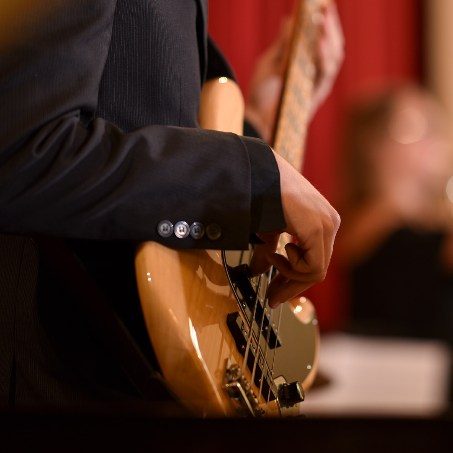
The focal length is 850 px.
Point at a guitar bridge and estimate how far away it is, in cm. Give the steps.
Position in the image: (241, 392)
Edges: (226, 359), (254, 416)
Span in pixels = √((254 − 226)² + (416 − 359)²) = 64 px
Real span ≈ 6.4 cm
Distance from the camera = focal length × real span ÷ span in pixels = 850 × 6.4 ÷ 64 = 85.0 cm
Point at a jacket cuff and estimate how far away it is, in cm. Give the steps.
Position in the image: (264, 188)
Edges: (258, 138), (268, 231)
Span in pixels = √((268 − 258)² + (231 − 138)²) = 94 px
Real span ≈ 9.2 cm
Distance from the camera = focal length × real span ÷ span in pixels = 850 × 9.2 ÷ 94 = 83.2 cm
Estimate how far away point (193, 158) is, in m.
0.826
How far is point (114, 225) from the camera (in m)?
0.795
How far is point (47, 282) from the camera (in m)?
0.893
